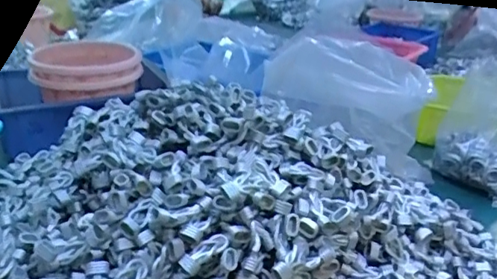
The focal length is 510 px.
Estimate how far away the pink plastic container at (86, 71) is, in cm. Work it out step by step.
Endpoints: (28, 77), (142, 65)
Real size ~ 16.1 cm
Size in pixels = sqrt((142 - 28)**2 + (77 - 65)**2) = 115 px
Distance = focal length * real size / size in pixels = 510 * 16.1 / 115 = 71.4 cm
